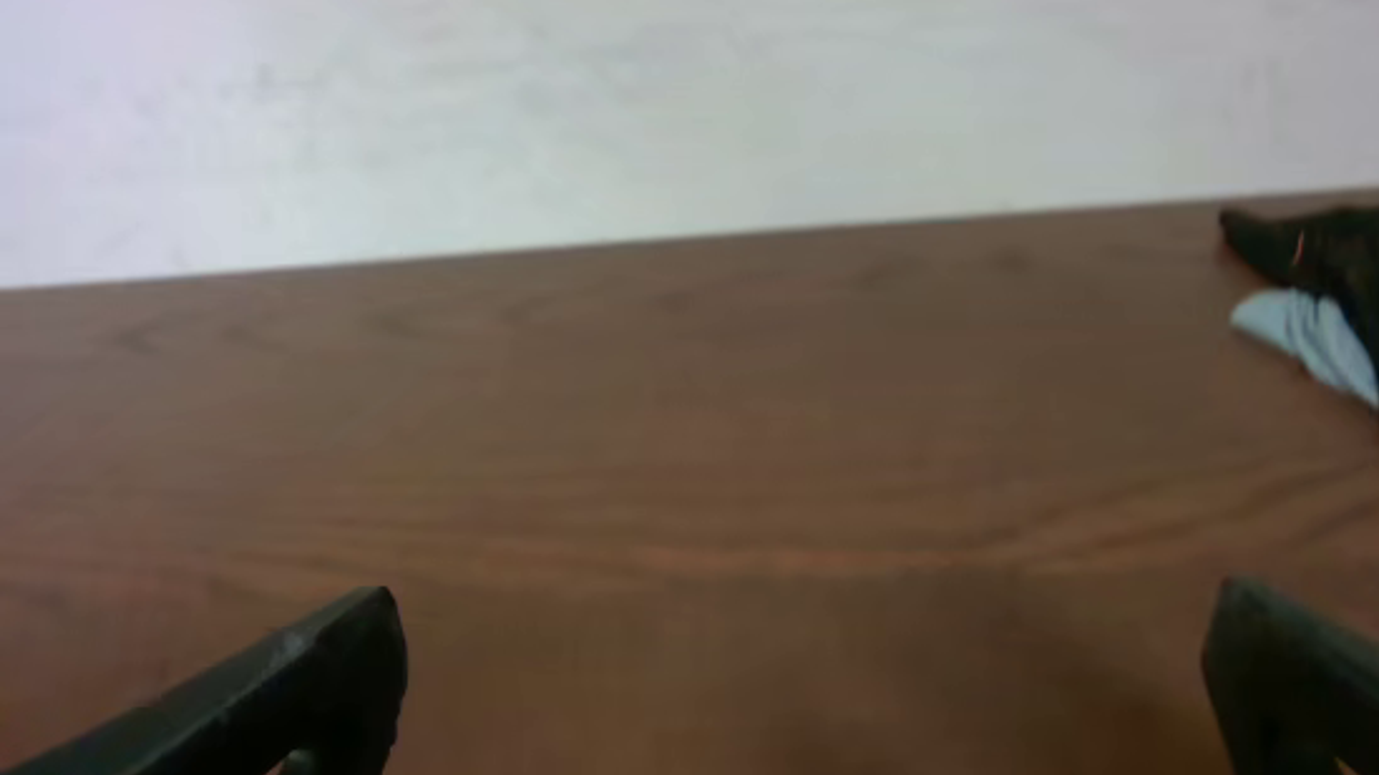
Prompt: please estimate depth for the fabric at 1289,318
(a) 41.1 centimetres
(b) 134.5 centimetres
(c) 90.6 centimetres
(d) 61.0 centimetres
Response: (a)

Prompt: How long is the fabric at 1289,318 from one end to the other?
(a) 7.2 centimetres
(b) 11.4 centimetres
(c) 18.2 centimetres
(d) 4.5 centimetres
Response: (a)

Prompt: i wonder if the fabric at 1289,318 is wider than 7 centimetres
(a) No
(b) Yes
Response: (a)

